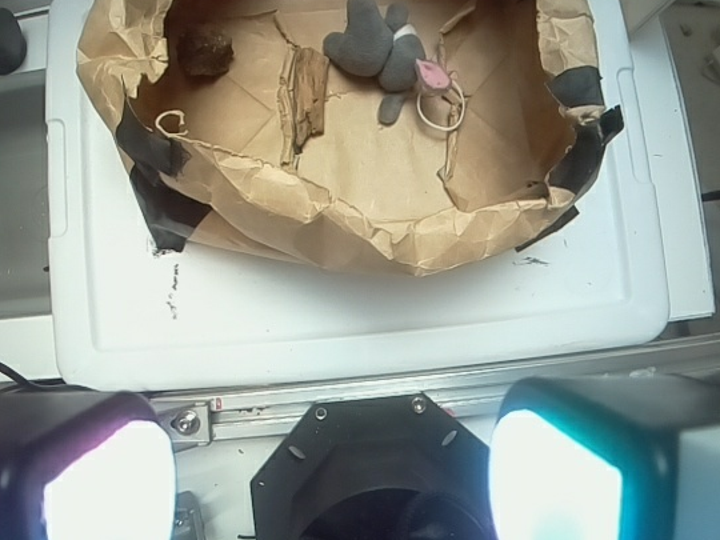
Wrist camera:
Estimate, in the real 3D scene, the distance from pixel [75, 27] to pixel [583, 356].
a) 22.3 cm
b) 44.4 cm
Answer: b
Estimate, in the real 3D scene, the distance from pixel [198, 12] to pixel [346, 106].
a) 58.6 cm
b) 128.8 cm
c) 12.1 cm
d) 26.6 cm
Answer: c
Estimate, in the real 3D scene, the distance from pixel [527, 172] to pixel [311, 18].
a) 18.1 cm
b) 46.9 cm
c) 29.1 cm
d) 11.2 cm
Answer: a
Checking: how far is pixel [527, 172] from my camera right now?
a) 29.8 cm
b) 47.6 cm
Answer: a
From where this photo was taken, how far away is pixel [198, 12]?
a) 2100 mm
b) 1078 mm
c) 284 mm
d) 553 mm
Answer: c
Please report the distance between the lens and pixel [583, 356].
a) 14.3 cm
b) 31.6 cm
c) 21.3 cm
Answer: b
